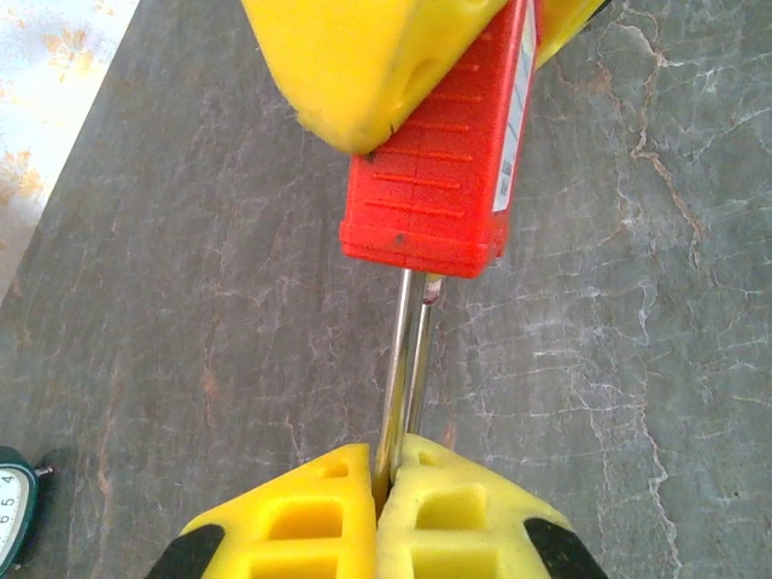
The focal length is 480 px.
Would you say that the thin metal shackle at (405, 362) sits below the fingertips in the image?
No
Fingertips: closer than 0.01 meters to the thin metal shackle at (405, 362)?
No
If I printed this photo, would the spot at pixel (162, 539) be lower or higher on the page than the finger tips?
Lower
